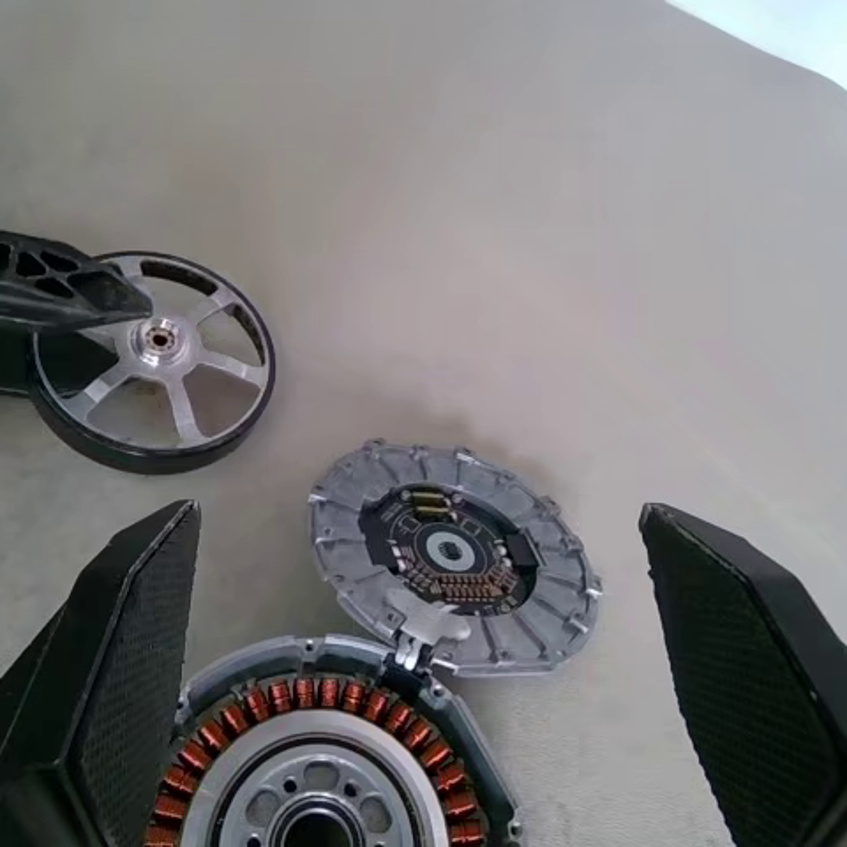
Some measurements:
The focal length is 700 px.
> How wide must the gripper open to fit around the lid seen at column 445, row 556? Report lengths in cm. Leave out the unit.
8.8
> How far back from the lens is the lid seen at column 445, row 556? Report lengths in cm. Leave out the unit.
20.7
